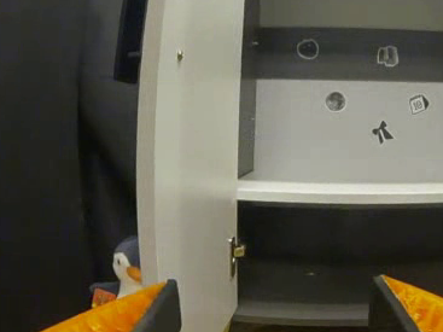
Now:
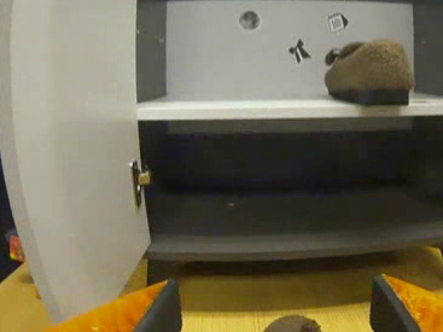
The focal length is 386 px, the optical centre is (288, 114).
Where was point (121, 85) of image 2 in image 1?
[224, 161]
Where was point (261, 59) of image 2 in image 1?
[346, 141]
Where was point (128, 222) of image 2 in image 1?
[223, 289]
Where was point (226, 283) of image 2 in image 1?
out of view
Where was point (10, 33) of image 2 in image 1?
[150, 132]
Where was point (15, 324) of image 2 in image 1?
out of view
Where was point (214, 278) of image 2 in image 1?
out of view
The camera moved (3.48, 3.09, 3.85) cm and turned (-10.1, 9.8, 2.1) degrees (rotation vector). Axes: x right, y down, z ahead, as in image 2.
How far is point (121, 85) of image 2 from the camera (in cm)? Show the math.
Same point in image 1: (224, 161)
Lens distortion: too large to triangulate
Depth ≈ 39.7 cm
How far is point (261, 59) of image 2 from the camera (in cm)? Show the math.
Same point in image 1: (346, 141)
Lens distortion: too large to triangulate
Depth ≈ 69.7 cm
